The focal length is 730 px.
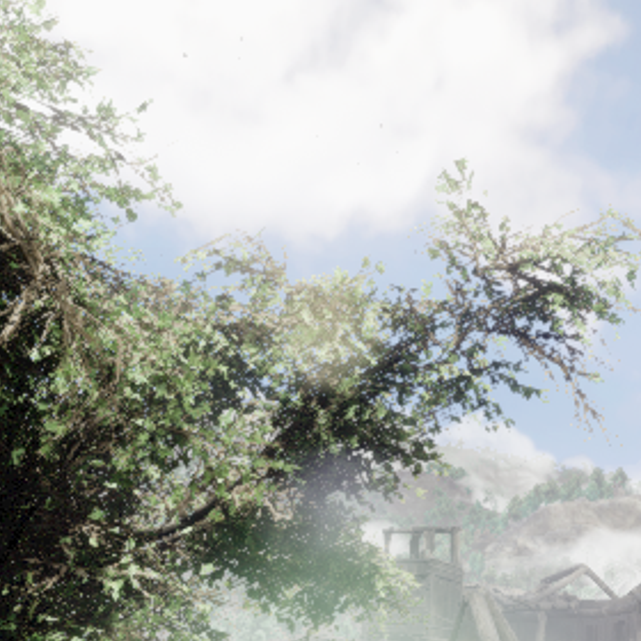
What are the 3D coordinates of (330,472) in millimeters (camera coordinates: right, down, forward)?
(102, 1560, 7045)

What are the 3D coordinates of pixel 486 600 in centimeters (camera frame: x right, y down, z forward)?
(405, 697, 1700)

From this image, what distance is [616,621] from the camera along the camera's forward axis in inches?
1320

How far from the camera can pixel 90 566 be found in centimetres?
513

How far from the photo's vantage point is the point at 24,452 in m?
4.56

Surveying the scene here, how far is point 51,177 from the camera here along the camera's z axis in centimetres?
516

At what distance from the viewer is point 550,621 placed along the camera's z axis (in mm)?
38440

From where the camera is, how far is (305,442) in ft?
20.9

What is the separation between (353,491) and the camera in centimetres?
731

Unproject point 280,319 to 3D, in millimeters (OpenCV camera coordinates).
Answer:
(-462, 82, 8600)

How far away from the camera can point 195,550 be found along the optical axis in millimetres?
7144

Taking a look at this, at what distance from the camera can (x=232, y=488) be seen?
22.3ft
